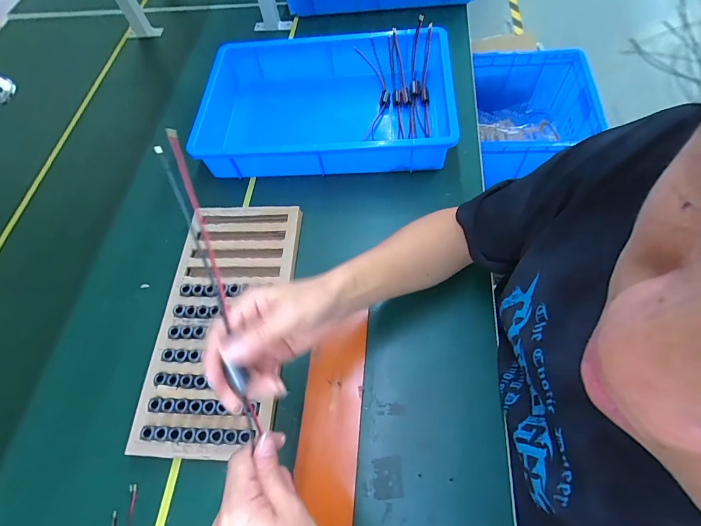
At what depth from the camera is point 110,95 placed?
0.759 m

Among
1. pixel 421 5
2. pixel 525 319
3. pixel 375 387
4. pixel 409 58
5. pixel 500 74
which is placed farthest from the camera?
pixel 500 74

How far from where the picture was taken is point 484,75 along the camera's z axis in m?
1.182

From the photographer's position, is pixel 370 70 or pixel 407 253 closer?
pixel 407 253

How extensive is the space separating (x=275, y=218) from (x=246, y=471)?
376 millimetres

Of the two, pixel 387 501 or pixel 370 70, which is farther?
pixel 370 70

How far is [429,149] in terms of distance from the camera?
1.851 feet

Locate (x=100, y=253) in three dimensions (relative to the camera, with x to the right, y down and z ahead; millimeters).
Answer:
(-413, -16, 613)

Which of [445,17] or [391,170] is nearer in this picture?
[391,170]

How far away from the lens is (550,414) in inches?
11.85

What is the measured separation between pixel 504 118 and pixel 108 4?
3.938 feet

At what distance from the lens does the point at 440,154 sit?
0.578m

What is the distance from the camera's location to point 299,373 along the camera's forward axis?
1.567 ft

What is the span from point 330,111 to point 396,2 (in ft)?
1.125

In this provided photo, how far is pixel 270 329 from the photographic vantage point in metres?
0.310

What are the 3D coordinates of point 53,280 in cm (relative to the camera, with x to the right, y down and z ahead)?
(-48.2, 2.8, 60.0)

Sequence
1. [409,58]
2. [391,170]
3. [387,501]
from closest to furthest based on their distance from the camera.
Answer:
[387,501]
[391,170]
[409,58]

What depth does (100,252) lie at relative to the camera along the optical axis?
0.613m

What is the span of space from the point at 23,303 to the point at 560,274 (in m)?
0.746

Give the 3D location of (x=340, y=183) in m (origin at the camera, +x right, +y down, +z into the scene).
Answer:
(-0.018, -0.136, 0.636)

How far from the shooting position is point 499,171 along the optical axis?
3.486 ft

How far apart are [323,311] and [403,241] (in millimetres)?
137

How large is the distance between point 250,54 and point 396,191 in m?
0.384
